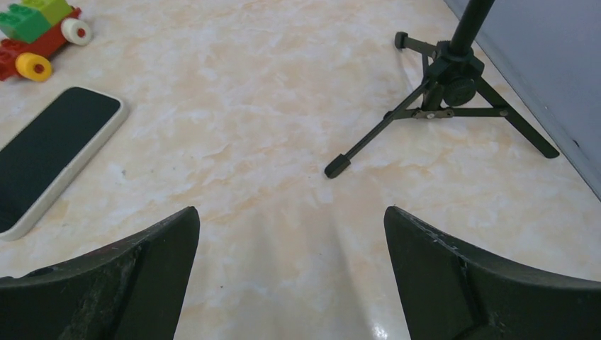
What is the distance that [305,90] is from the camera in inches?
12.28

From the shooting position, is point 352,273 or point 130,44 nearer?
point 352,273

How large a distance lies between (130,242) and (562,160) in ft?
1.059

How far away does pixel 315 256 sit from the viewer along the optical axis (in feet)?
0.741

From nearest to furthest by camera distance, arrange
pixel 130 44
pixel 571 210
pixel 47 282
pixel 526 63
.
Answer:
1. pixel 47 282
2. pixel 571 210
3. pixel 526 63
4. pixel 130 44

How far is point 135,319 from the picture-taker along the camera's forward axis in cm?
8.9

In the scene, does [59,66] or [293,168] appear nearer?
[293,168]

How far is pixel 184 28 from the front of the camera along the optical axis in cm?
37.2

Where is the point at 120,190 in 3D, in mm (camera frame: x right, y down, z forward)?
(-155, 16, 261)

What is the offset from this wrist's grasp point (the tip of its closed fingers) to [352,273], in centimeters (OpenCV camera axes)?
(4.1, 5.2, 7.0)

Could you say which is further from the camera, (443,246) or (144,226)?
(144,226)

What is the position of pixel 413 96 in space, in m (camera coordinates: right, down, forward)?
(0.087, -0.058, 0.234)

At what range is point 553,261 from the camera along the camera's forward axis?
217 millimetres

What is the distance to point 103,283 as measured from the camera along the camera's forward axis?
7.4 centimetres

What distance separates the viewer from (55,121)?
0.286 m

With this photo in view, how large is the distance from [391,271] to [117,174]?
9.55 inches

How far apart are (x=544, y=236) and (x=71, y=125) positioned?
1.348ft

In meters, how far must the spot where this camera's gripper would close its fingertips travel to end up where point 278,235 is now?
0.092

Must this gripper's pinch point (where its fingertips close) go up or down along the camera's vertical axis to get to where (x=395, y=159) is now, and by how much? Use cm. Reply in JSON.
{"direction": "up", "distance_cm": 3.1}

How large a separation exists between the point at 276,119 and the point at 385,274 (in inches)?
6.59

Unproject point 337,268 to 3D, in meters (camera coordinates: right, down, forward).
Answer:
(0.027, 0.069, 0.221)

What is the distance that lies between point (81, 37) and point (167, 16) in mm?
101

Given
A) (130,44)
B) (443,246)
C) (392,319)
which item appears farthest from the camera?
(130,44)

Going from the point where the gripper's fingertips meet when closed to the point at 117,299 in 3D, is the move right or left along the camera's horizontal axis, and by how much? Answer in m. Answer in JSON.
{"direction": "left", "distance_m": 0.044}

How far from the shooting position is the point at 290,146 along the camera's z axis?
0.277m

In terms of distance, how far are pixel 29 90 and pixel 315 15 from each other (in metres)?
0.332

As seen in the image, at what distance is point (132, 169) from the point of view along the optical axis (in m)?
0.271
